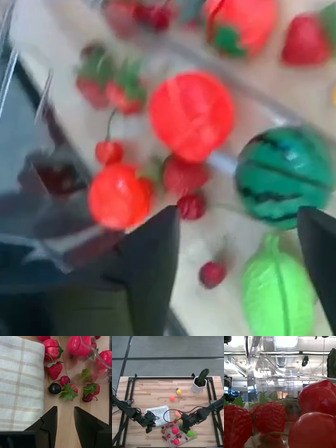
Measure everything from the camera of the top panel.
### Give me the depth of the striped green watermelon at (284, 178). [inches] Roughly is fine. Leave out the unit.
6

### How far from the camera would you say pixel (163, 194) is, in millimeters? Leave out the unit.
268

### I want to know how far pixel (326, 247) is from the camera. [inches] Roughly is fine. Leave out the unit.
3

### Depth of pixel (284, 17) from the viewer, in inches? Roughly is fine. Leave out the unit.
8

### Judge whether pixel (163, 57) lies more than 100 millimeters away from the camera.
yes

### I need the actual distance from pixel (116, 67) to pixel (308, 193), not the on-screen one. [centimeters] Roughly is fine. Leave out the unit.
20

